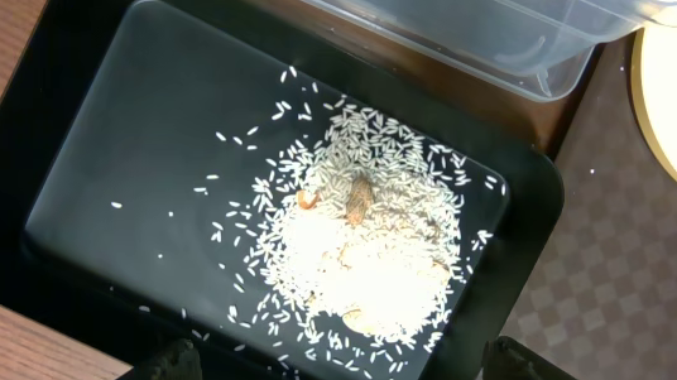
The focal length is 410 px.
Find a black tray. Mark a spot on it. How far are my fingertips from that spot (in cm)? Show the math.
Where the fingertips would meet: pixel (334, 360), depth ≈ 9.5 cm
Black tray: pixel (48, 279), depth ≈ 23.3 cm
Ahead = object depth − fingertip depth = 23.3 − 9.5 = 13.8 cm
Right of the fingertips ≈ -16.6 cm
Down from the fingertips ≈ 0.3 cm
Straight-line distance = √(ahead² + right² + down²) = √(13.8² + (-16.6)² + 0.3²) = 21.6 cm
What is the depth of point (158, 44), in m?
0.233
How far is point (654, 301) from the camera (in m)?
0.249
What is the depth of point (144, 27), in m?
0.232
